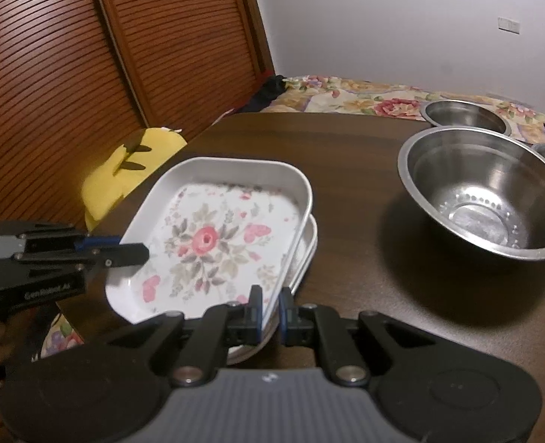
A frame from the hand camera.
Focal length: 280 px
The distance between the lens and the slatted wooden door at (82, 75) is 622 mm.
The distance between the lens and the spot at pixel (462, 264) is 189 mm.
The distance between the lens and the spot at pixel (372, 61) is 1786 mm.
